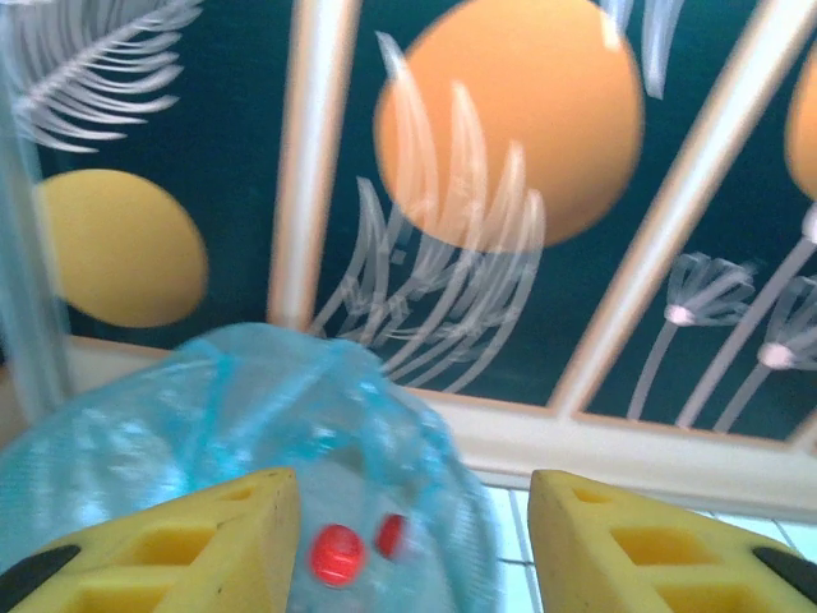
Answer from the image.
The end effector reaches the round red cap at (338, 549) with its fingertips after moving 3.9 cm left, 17.1 cm down and 12.2 cm forward.
